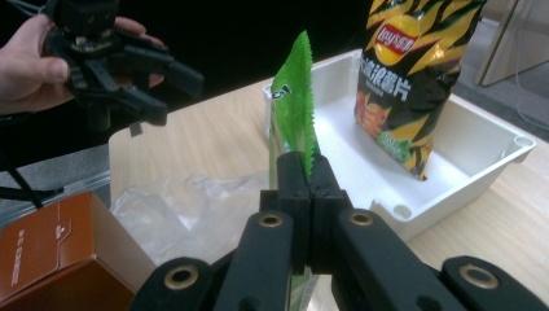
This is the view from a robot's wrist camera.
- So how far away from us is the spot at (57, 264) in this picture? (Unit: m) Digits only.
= 0.13
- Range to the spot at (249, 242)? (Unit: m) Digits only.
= 0.06
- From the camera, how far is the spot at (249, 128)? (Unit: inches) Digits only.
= 20
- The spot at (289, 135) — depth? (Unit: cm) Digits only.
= 14
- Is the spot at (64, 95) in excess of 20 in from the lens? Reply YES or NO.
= NO
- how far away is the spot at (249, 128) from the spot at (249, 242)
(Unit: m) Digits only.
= 0.45
